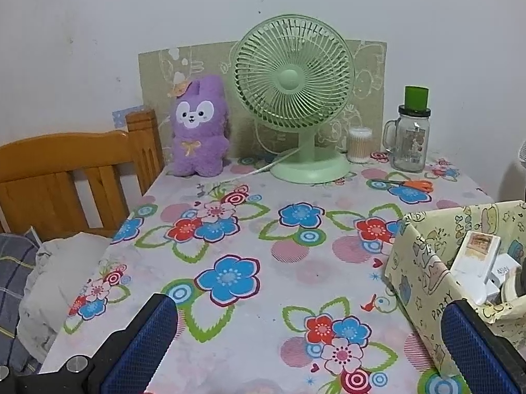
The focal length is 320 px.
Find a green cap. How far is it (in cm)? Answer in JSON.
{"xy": [414, 95], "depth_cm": 61.3}
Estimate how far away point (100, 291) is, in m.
0.351
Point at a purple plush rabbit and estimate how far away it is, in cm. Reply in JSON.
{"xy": [198, 116], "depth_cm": 63.5}
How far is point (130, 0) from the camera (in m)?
0.552
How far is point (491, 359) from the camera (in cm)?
7.1
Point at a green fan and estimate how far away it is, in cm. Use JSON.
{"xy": [293, 74], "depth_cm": 49.0}
